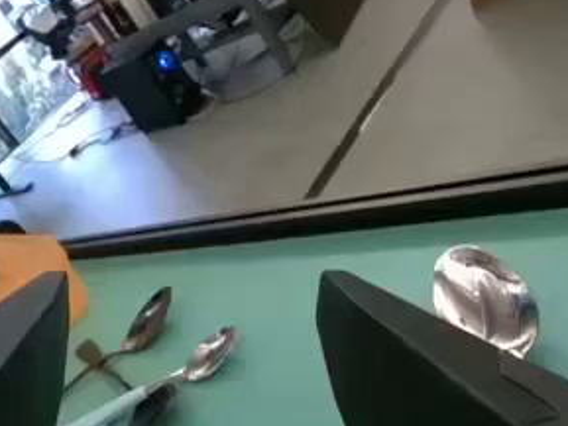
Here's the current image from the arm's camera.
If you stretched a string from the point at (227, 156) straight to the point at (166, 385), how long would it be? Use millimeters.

2445

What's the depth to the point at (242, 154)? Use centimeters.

269.6

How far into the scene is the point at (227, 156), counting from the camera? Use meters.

2.759

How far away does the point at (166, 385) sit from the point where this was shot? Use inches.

13.6

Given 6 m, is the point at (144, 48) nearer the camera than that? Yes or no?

Yes

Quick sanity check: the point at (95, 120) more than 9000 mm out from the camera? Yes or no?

No

